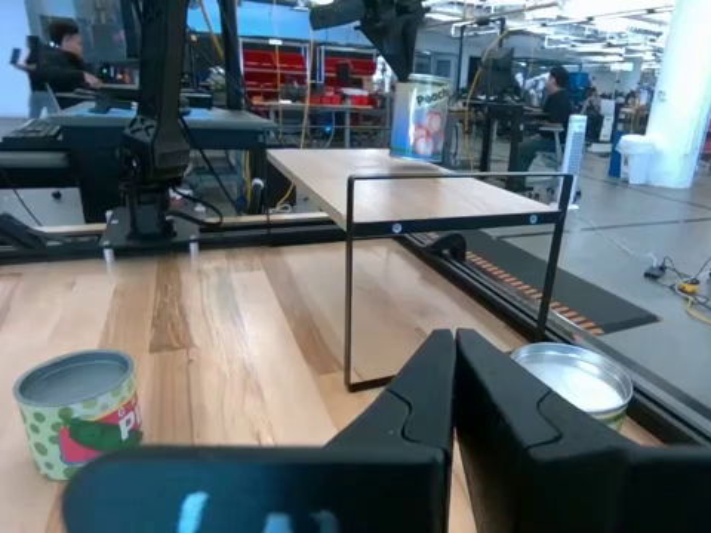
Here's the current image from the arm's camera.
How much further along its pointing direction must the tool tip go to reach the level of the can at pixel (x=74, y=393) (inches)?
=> Approx. 6.1 in.
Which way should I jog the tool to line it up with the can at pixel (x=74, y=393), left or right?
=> The can at pixel (x=74, y=393)? left.
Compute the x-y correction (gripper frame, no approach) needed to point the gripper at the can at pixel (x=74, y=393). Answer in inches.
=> You'd move 8.6 in to the left and 4.7 in down.
